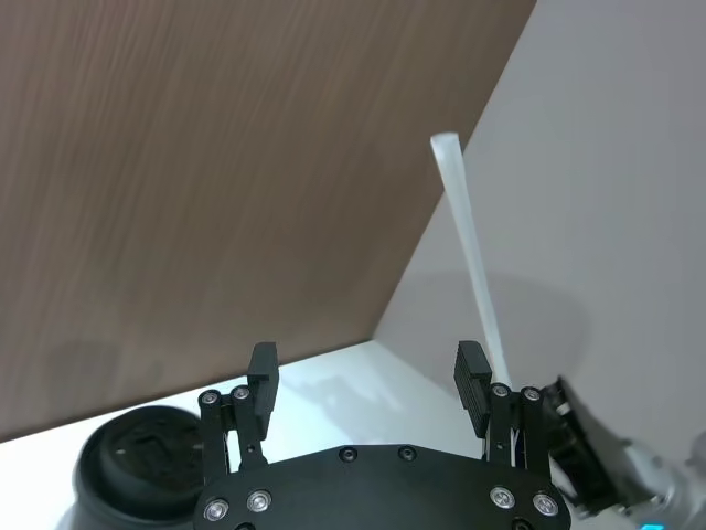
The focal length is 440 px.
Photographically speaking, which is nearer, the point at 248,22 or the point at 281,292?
the point at 248,22

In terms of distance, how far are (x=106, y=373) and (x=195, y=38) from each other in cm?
29.7

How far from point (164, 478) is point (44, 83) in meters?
0.240

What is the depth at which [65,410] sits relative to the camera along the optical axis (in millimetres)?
379

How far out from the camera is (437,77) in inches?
22.51

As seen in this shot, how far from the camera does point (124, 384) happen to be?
0.417 meters

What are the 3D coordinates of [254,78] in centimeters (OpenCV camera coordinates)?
(-8.1, -15.6, 35.8)

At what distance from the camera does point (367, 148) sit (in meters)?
0.532

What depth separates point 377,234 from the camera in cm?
66.7

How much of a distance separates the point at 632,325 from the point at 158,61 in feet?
2.237

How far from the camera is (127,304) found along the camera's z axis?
1.226 feet

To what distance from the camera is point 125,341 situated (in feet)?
1.289

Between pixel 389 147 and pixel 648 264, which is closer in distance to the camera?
pixel 389 147

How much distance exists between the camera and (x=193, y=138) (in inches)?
13.51

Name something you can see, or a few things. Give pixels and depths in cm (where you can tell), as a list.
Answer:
- straw [469, 260]
- cup [145, 469]: 24.7 cm

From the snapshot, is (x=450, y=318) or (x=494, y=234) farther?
(x=450, y=318)

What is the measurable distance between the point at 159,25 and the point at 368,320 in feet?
2.012

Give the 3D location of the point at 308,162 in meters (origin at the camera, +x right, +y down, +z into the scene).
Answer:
(-0.047, -0.111, 0.462)
